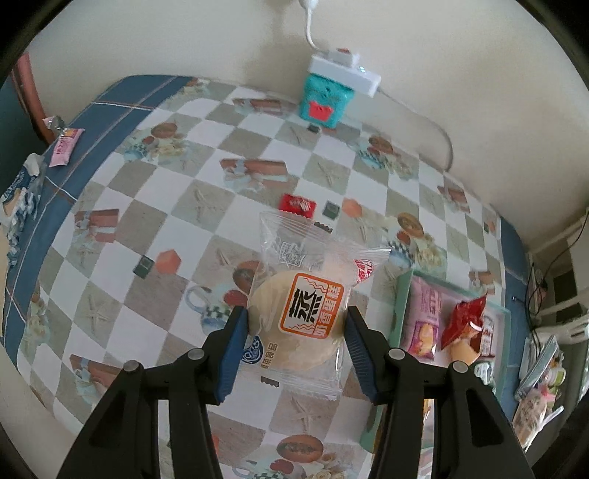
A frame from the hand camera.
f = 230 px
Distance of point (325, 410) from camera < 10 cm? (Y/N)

N.

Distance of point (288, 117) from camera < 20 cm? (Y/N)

N.

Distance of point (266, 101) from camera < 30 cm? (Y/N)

N.

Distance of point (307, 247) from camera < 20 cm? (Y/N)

Y.

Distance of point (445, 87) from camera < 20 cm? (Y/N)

N.

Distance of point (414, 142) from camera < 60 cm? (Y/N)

Y.

